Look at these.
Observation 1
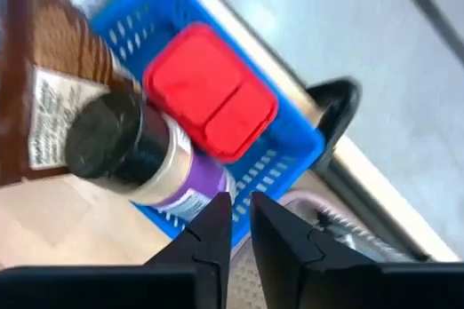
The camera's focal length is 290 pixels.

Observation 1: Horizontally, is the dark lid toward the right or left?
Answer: left
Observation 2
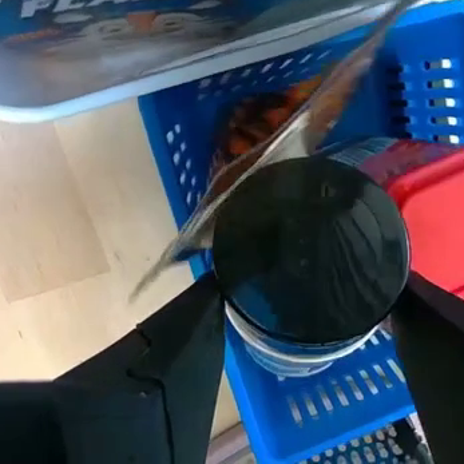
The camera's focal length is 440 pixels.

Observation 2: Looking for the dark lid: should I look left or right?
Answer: right
